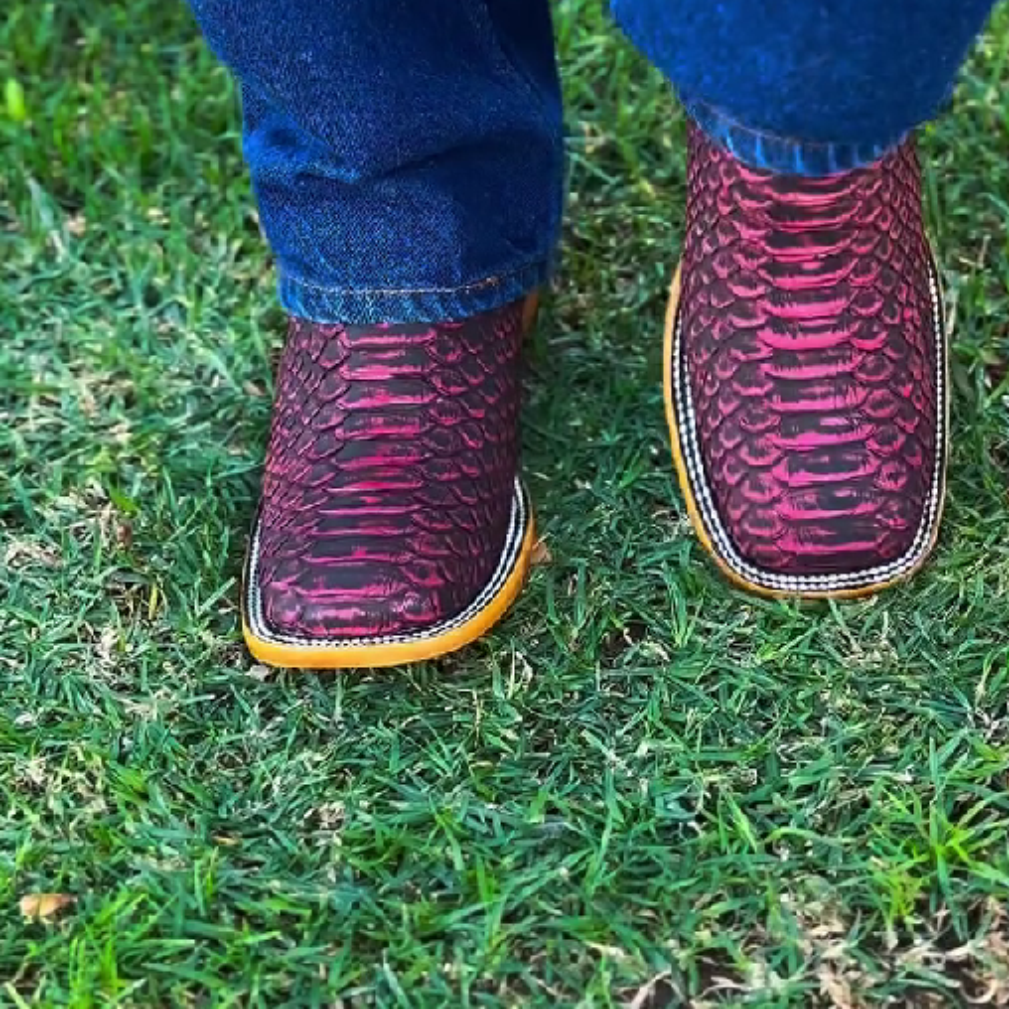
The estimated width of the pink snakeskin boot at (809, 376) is 11.3 centimeters.
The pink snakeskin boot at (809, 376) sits 109.5 centimeters from the camera.
